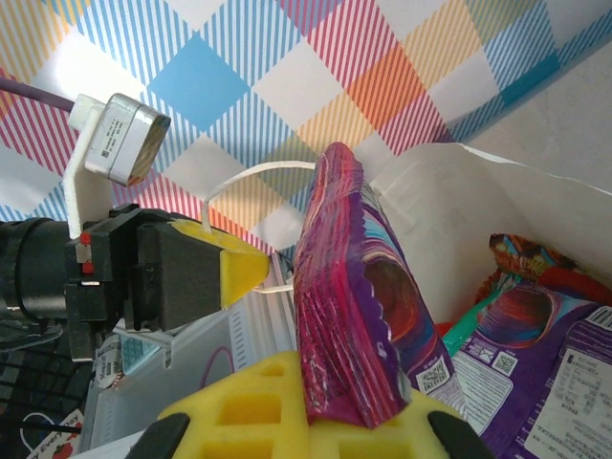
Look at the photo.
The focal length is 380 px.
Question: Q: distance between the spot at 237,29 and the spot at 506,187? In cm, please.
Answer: Roughly 33.7 cm in a straight line.

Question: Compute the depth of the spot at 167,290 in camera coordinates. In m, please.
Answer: The depth is 0.206 m.

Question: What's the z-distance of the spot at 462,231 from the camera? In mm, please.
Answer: 289 mm, roughly.

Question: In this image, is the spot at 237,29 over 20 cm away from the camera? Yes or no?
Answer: Yes

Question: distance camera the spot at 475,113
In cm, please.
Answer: I'd say 57.4 cm.

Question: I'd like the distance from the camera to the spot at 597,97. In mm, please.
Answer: Close to 446 mm.

